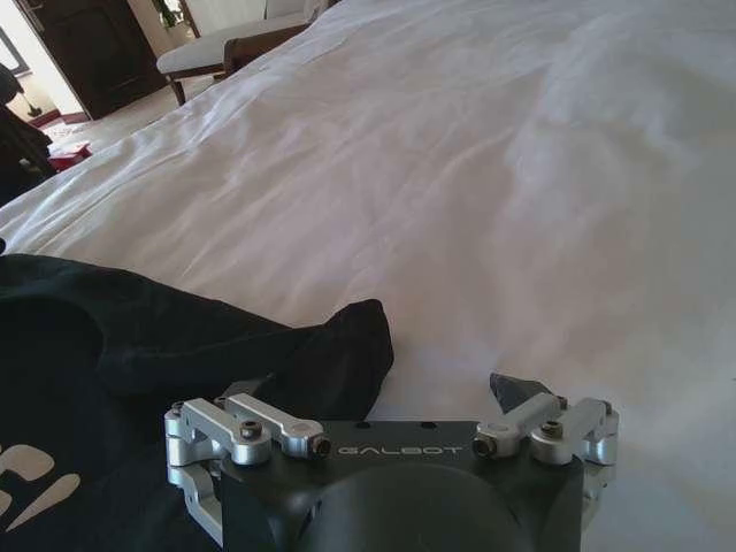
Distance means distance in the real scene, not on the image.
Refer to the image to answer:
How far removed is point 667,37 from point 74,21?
4974mm

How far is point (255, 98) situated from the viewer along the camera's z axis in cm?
61.2

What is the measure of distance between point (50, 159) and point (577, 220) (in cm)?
366.8

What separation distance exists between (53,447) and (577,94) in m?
0.430

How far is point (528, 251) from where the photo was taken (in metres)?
0.254

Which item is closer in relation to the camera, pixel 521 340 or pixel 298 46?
pixel 521 340

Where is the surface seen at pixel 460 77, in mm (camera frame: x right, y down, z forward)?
(104, -216, 479)

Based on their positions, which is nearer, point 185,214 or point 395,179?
point 395,179

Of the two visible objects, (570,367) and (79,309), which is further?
(79,309)

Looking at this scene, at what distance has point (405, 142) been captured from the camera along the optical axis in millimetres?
393

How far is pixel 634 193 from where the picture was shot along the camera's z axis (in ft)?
0.856

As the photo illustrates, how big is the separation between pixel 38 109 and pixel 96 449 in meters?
5.368

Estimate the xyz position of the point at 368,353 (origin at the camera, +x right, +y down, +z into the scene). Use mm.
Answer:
(2, 33, 198)

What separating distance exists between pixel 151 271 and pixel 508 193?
27.0cm

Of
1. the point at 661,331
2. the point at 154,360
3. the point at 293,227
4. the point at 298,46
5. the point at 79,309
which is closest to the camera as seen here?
the point at 661,331

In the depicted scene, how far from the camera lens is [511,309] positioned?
229mm

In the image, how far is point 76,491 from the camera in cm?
20.5

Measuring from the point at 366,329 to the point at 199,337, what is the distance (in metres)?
0.098

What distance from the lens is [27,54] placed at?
4037 millimetres

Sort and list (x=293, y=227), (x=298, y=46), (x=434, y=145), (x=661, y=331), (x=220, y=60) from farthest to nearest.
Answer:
1. (x=220, y=60)
2. (x=298, y=46)
3. (x=434, y=145)
4. (x=293, y=227)
5. (x=661, y=331)

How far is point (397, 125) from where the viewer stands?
1.394 feet

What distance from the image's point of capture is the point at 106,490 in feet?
0.659

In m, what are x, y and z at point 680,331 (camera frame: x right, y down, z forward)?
(0.137, 0.023, 0.193)
